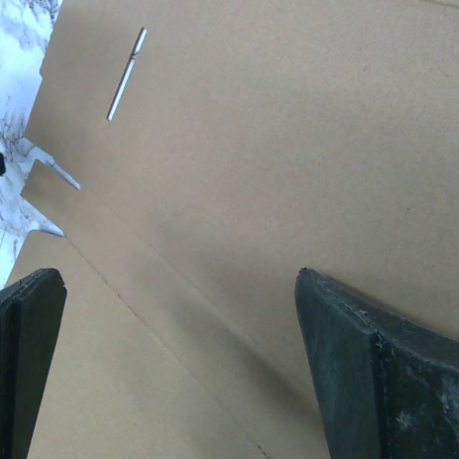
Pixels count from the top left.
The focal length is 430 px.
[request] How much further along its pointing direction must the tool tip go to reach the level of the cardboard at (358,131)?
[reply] 3.5 cm
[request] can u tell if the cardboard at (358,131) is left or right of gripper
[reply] right
